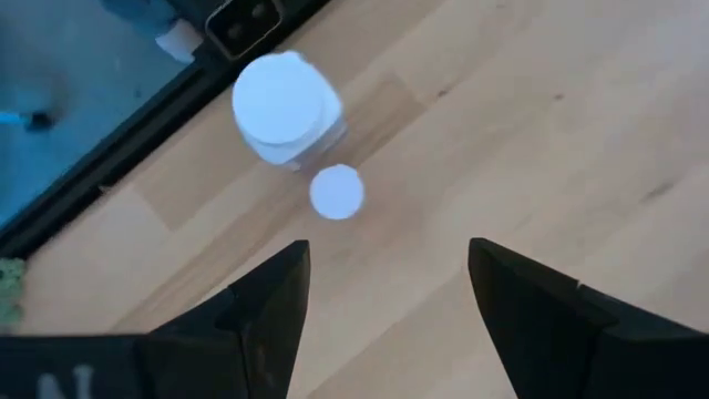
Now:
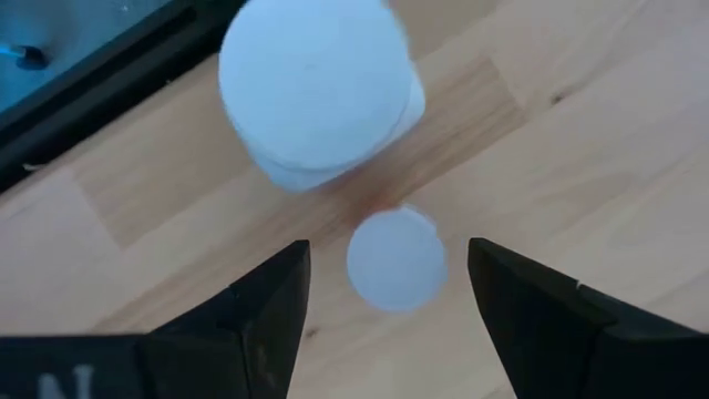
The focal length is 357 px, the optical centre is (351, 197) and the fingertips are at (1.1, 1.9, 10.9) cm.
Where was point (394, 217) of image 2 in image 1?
[335, 169]
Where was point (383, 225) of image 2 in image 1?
[328, 174]
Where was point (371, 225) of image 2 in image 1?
[322, 175]
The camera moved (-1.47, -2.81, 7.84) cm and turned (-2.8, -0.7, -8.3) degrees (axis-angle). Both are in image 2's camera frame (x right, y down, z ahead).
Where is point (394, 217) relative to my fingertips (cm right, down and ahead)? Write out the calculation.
Same point in image 1: (335, 169)
Lens distortion: small
Without the rotation = (335, 169) rotated by (2.8, 0.7, 8.3) degrees = (345, 150)
Parallax in y = 150 - 217 = -67 px
Pixels from centre = 150 - 197 = -47 px
Depth = (focal length × move down - pixels from centre × move ahead) / parallax = (357 × (-2.81) - (-47) × 7.84) / (-67) = (-1003.17 - (-368.48)) / (-67) = -634.69 / (-67) = 9.5 cm
Right of the camera = (x - centre x) × depth / focal length = (394 - 351) × 9.5 / 357 = 1.1 cm
Down from the camera = (y - centre y) × depth / focal length = (217 - 197) × 9.5 / 357 = 0.5 cm
Offset = (right, down, depth) - fingertips = (1.1, 0.5, 9.5) - (1.1, 1.9, 10.9) = (0.0, -1.4, -1.4) cm
Is that point where the fingertips would close? maybe
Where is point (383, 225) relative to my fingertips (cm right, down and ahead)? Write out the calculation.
Same point in image 1: (328, 174)
Lens distortion: small
Without the rotation = (328, 174) rotated by (2.8, 0.7, 8.3) degrees = (337, 154)
Parallax in y = 154 - 225 = -71 px
Pixels from centre = 154 - 197 = -43 px
Depth = (focal length × move down - pixels from centre × move ahead) / parallax = (357 × (-2.81) - (-43) × 7.84) / (-71) = (-1003.17 - (-337.12)) / (-71) = -666.05 / (-71) = 9.4 cm
Right of the camera = (x - centre x) × depth / focal length = (383 - 351) × 9.4 / 357 = 0.8 cm
Down from the camera = (y - centre y) × depth / focal length = (225 - 197) × 9.4 / 357 = 0.7 cm
Offset = (right, down, depth) - fingertips = (0.8, 0.7, 9.4) - (1.1, 1.9, 10.9) = (-0.3, -1.2, -1.5) cm
Is that point where the fingertips would close? maybe
